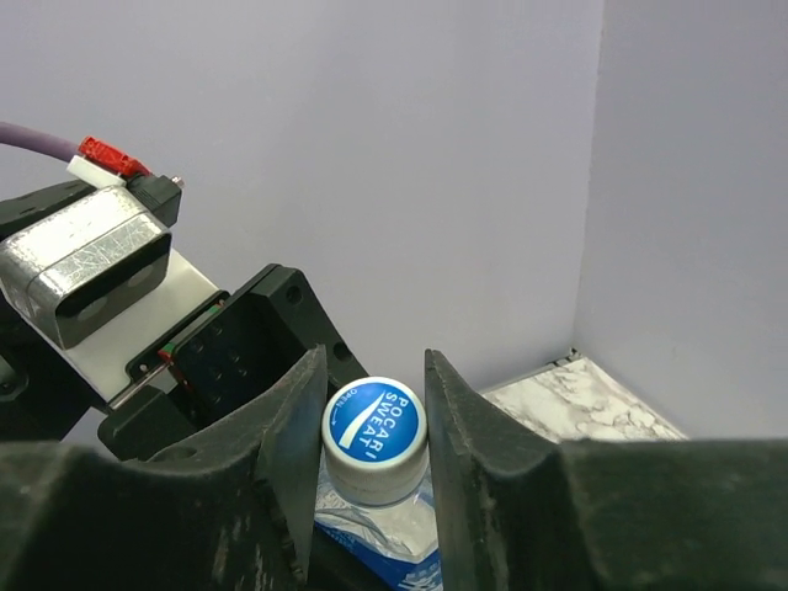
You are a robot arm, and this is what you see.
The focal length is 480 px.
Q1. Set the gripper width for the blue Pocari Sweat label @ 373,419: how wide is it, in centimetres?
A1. 2.4 cm

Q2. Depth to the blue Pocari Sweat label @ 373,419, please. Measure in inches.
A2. 5.2 in

